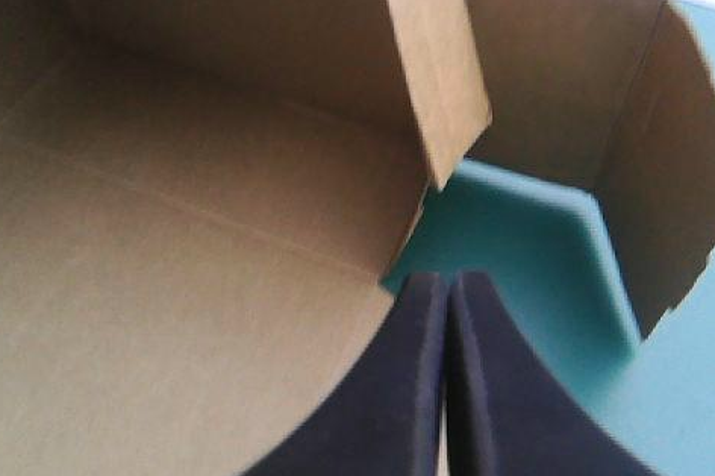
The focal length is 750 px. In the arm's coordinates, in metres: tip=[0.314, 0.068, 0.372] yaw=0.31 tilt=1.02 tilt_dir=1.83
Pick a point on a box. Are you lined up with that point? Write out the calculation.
Box: pixel (218, 79)
Spot straight below the gripper: below the image
Error right in the image ≈ -0.128 m
Error up in the image ≈ 0.292 m
Image right, in the arm's axes = (cos(yaw), sin(yaw)) = (cos(0.31), sin(0.31)) = (0.952, 0.305)
Image up, in the arm's axes = (-sin(yaw), cos(yaw)) = (-0.305, 0.952)
Move = error right * image right + error up * image up = -0.128 * (0.952, 0.305) + 0.292 * (-0.305, 0.952) = (-0.211, 0.239) m
Goal = tip + move = (0.314, 0.068) + (-0.211, 0.239) = (0.103, 0.307) m
Length of the move = sqrt((-0.211)^2 + 0.239^2) = 0.319 m
Lined up (within 0.02 m)? 0.319 >= 0.02, so no
